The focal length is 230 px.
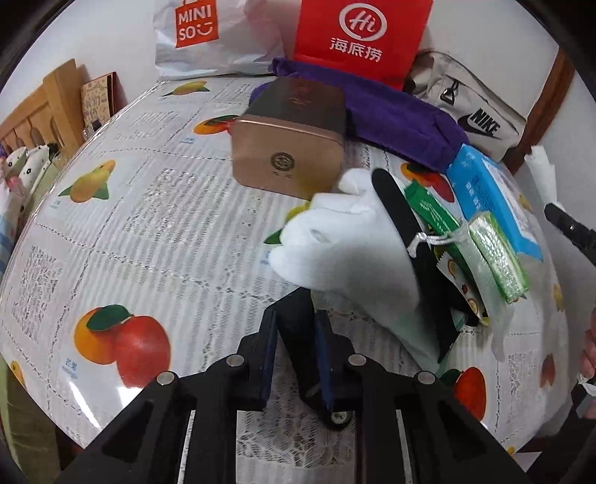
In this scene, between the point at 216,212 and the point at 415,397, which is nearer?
the point at 415,397

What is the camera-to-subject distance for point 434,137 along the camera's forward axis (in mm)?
297

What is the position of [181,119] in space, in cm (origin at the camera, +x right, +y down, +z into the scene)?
(-14.3, -17.6, 22.4)

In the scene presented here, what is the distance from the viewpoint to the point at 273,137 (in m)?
0.138

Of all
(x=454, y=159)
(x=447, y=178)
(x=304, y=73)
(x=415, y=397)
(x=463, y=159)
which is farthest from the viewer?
(x=304, y=73)

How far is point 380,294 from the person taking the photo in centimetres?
12.0

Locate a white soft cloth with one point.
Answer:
[343, 253]

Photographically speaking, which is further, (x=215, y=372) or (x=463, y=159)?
(x=463, y=159)

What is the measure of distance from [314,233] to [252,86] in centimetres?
33.7

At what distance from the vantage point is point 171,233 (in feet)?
0.490

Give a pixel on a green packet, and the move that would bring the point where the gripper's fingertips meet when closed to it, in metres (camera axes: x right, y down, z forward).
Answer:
[432,212], offset (0.091, -0.065, -0.002)

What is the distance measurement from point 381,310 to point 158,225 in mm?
167

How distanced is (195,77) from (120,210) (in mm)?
336

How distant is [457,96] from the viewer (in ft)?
0.943

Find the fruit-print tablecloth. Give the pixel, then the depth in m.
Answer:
[149, 231], 0.147 m

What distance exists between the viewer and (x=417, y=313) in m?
0.125

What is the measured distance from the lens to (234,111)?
9.51 inches

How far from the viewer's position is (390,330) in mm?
134

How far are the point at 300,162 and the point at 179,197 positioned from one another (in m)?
0.101

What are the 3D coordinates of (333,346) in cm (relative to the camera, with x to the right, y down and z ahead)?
(1.6, 3.5, 8.5)

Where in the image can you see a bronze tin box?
(287, 156)
